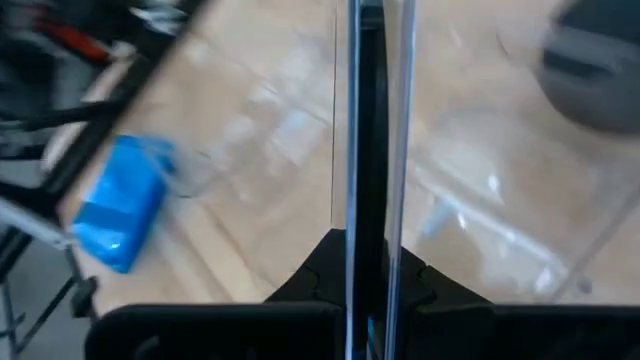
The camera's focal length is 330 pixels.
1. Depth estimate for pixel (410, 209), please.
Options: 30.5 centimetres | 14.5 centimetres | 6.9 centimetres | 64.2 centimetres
30.5 centimetres
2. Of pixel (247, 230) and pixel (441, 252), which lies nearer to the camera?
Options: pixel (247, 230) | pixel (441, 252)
pixel (441, 252)
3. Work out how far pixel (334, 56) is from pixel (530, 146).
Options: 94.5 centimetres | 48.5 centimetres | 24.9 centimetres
24.9 centimetres
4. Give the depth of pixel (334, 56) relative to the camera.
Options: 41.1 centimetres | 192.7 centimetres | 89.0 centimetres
41.1 centimetres
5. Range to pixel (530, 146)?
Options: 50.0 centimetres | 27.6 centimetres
27.6 centimetres
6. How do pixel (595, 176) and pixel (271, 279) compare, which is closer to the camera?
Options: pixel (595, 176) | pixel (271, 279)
pixel (595, 176)
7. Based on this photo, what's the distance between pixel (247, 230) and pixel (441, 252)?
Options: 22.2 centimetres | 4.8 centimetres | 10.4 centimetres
22.2 centimetres
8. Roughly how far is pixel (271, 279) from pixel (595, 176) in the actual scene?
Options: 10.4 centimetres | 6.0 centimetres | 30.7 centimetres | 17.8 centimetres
30.7 centimetres
